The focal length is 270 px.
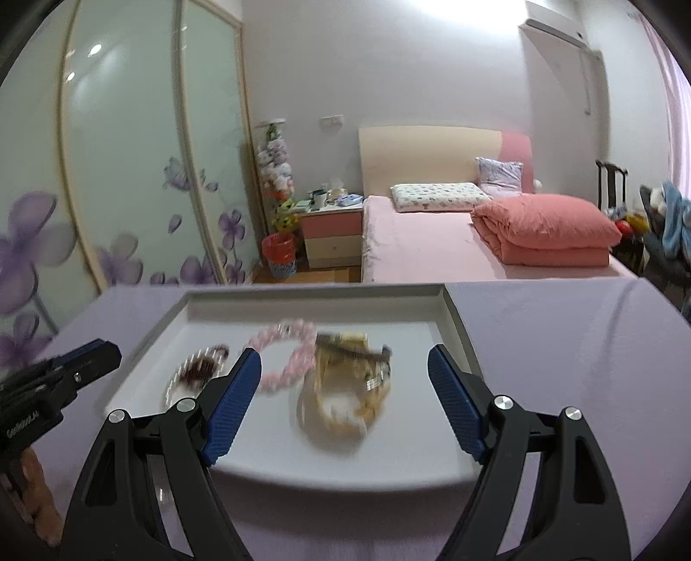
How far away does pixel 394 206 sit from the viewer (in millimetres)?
1761

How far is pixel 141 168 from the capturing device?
865 mm

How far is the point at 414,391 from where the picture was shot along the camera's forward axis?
0.655 ft

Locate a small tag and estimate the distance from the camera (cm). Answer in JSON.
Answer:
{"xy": [373, 383], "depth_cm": 18.3}

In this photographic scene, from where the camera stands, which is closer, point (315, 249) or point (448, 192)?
point (448, 192)

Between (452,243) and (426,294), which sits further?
(452,243)

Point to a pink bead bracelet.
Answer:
(286, 358)

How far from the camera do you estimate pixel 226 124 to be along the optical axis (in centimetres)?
152.9

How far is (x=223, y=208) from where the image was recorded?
1.582 m

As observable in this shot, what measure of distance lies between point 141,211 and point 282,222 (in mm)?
1201

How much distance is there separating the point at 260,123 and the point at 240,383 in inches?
87.60

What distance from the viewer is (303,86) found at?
1.686m

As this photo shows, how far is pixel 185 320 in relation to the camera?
0.303 meters

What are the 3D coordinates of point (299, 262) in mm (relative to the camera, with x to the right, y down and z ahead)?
(-376, -144, 2149)

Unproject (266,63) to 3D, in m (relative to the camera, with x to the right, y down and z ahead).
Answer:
(-0.648, -1.787, 1.582)

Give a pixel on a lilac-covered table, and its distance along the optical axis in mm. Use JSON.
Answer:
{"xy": [561, 345], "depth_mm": 206}

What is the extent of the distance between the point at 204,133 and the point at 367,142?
118.0 centimetres

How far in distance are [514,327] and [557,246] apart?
0.934 meters

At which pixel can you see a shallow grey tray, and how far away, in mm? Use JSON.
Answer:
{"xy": [454, 311], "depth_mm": 241}

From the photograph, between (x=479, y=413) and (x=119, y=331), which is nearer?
(x=479, y=413)

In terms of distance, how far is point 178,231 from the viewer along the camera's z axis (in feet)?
3.874
